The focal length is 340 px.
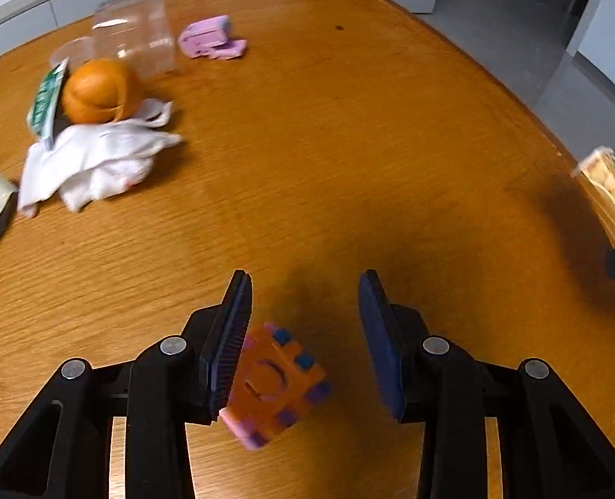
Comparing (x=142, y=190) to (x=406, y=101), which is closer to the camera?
(x=142, y=190)

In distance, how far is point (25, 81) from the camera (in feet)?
0.841

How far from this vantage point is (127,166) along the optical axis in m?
0.174

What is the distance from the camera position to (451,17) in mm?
1333

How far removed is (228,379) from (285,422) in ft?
0.135

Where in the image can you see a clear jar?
(134, 30)

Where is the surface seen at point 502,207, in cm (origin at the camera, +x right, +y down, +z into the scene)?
(13.8, -2.6, 21.2)

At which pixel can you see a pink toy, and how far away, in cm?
(210,40), 25.2 cm

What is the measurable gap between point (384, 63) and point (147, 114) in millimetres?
221

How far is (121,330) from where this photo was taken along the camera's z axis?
0.516ft

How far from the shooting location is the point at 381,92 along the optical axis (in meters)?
0.261

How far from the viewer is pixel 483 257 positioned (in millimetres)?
192

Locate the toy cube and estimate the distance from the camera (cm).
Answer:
(274, 385), 11.7 cm

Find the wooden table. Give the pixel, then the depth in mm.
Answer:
[361,129], 237 mm

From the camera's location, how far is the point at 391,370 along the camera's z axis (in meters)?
0.075

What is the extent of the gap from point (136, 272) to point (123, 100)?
0.117m

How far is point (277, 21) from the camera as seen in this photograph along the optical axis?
1.040 ft

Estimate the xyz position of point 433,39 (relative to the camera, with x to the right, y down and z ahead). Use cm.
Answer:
(15.1, -24.3, 32.5)

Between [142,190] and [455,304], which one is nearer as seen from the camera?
[455,304]

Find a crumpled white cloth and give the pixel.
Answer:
[96,163]

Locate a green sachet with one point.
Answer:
(45, 108)

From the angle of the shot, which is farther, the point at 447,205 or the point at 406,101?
the point at 406,101

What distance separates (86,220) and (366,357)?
186mm
